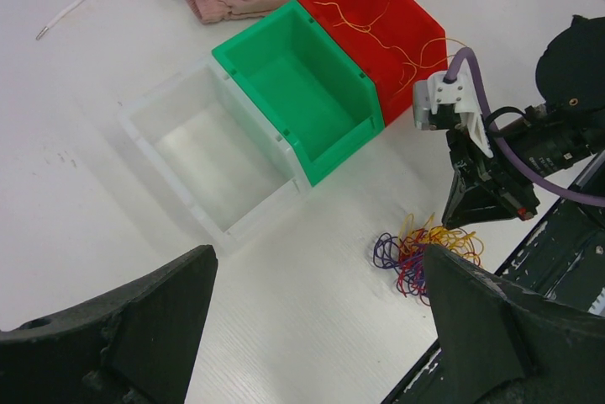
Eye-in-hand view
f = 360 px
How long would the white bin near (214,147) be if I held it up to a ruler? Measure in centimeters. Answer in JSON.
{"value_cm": 18.4}
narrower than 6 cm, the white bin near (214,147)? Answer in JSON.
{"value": false}
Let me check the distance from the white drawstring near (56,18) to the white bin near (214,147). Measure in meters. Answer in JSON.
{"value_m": 0.264}
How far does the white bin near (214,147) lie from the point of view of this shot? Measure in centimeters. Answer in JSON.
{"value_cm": 44.7}
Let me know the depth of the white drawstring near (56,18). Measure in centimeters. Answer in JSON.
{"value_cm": 45.7}
